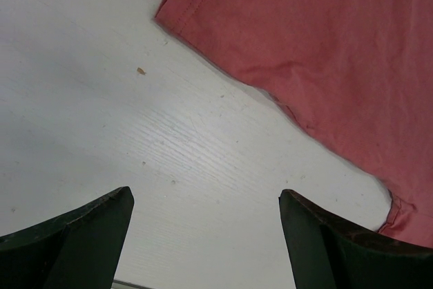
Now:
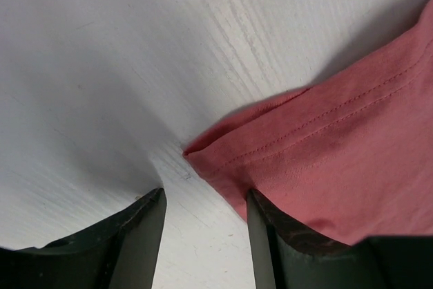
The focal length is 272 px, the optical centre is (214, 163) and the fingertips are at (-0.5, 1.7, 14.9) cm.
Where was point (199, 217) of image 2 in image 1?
[189, 80]
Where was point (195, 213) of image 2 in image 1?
[184, 77]
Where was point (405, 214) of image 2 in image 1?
[368, 42]
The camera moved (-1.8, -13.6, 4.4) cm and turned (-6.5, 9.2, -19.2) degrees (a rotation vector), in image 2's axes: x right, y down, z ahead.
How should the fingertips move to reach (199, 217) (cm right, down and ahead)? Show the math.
In image 1: (189, 80)
Lens distortion: small
With the camera's turn undone = (189, 80) rotated by (6.5, -9.2, 19.2) degrees = (179, 32)
Disparity in y = 32 − 217 = -185 px
Pixels from centre = 32 − 163 = -131 px
Depth = (focal length × move down − pixels from centre × move ahead) / disparity = (272 × (-13.6) − (-131) × 4.4) / (-185) = (-3699.2 − (-576.4)) / (-185) = -3122.8 / (-185) = 16.9 cm
Right of the camera = (x − centre x) × depth / focal length = (199 − 214) × 16.9 / 272 = -0.9 cm
Down from the camera = (y − centre y) × depth / focal length = (217 − 163) × 16.9 / 272 = 3.4 cm
Offset = (right, down, depth) − fingertips = (-0.9, 3.4, 16.9) − (-0.5, 1.7, 14.9) = (-0.4, 1.7, 2.0) cm
Would the fingertips close on that exact spot? no
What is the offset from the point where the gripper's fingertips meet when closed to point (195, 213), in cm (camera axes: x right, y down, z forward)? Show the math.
In image 1: (184, 77)
Lens distortion: small
With the camera's turn undone = (184, 77) rotated by (6.5, -9.2, 19.2) degrees = (175, 27)
Disparity in y = 27 − 213 = -186 px
Pixels from centre = 27 − 163 = -136 px
Depth = (focal length × move down − pixels from centre × move ahead) / disparity = (272 × (-13.6) − (-136) × 4.4) / (-186) = (-3699.2 − (-598.4)) / (-186) = -3100.8 / (-186) = 16.7 cm
Right of the camera = (x − centre x) × depth / focal length = (195 − 214) × 16.7 / 272 = -1.2 cm
Down from the camera = (y − centre y) × depth / focal length = (213 − 163) × 16.7 / 272 = 3.1 cm
Offset = (right, down, depth) − fingertips = (-1.2, 3.1, 16.7) − (-0.5, 1.7, 14.9) = (-0.7, 1.4, 1.8) cm
Would the fingertips close on that exact spot? no
